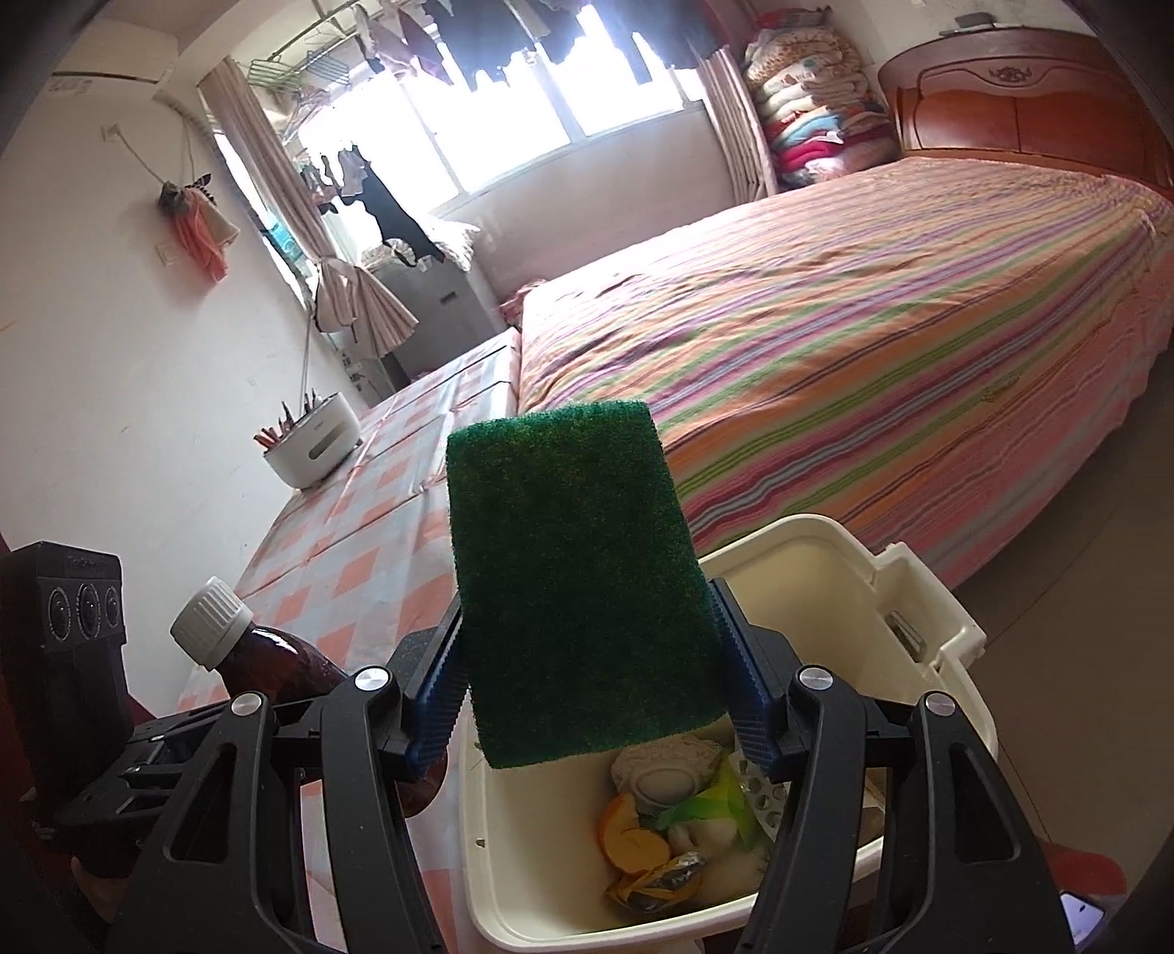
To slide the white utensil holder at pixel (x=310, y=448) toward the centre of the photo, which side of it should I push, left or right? Left.
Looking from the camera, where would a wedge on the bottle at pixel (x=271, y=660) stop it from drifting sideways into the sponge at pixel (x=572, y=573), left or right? Right.
